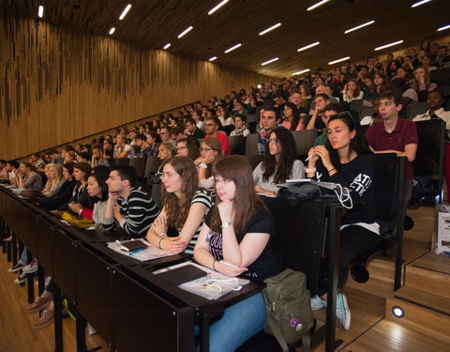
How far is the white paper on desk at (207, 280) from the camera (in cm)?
102.1
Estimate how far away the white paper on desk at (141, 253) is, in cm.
137.4
